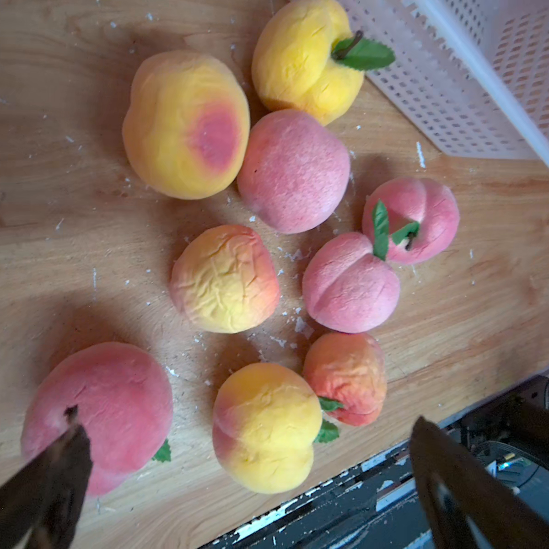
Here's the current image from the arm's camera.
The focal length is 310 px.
How far does the arm still need to advance before the fingertips are even with the yellow-orange peach at x=224, y=279 (centimeters)?
Answer: 9.6
I'd like the distance from the camera to the leaf at x=166, y=458. In centimeters, please.
Answer: 20.6
What advance is still needed to bring the fingertips level with the yellow peach at x=187, y=117 (centimeters)?
Answer: 11.3
need to line up on the leaf at x=166, y=458, how much each way
In centimeters, please. Positive means right and down.
Answer: (-4.9, 11.3)
Which way should you move, and how far in each direction, so you point directly at the yellow peach at x=187, y=117 (centimeters)? Count right and down as positive.
Answer: (-2.7, -8.0)
